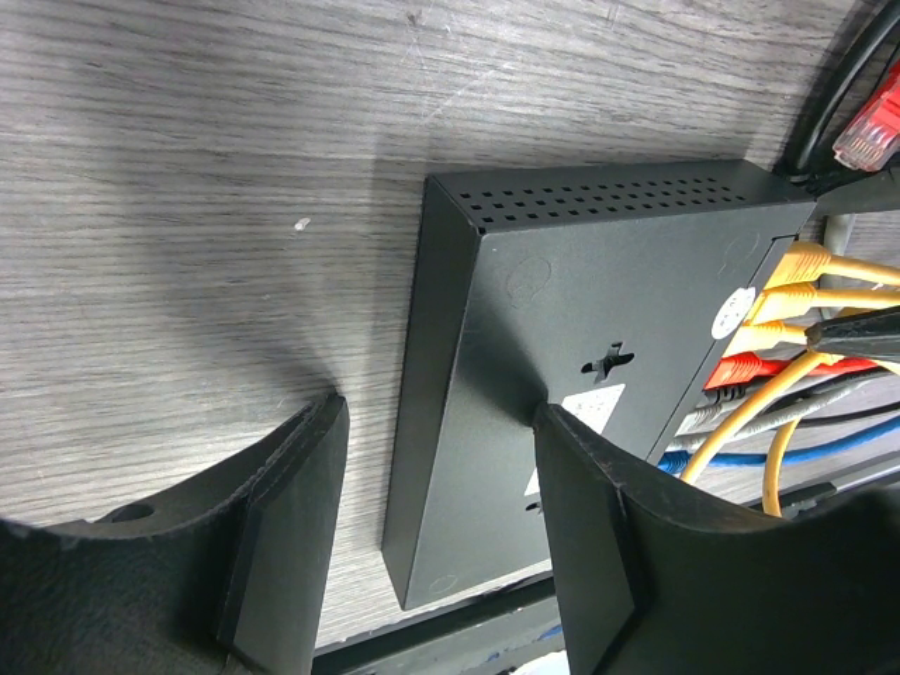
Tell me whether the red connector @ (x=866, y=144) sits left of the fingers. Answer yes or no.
no

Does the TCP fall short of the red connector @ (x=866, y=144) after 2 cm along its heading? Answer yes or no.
yes

